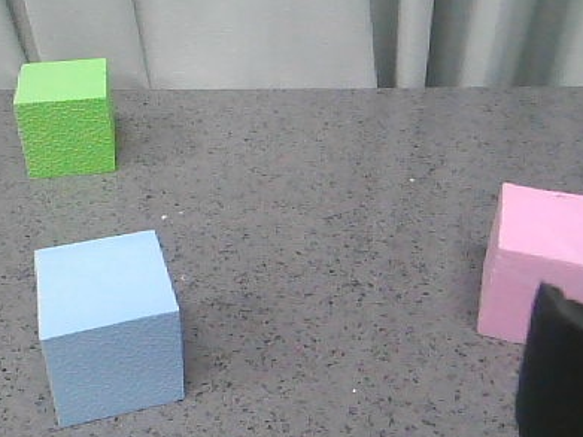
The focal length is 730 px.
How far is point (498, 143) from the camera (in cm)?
55.0
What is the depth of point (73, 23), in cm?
58.9
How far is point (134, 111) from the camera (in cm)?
59.8
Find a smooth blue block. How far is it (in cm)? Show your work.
Position in the image: (111, 325)
Edge pixels: (90, 242), (128, 411)
Span in pixels = sqrt((128 - 90)^2 + (411 - 242)^2) = 173 px
True span ≈ 8.2 cm
Depth = focal length * true span / span in pixels = 730 * 8.2 / 173 = 34.6 cm
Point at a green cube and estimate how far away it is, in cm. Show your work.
Position in the image: (63, 97)
Edge pixels: (59, 62), (69, 173)
Span in pixels = sqrt((69 - 59)^2 + (173 - 62)^2) = 111 px
True span ≈ 8.1 cm
Depth = focal length * true span / span in pixels = 730 * 8.1 / 111 = 53.3 cm
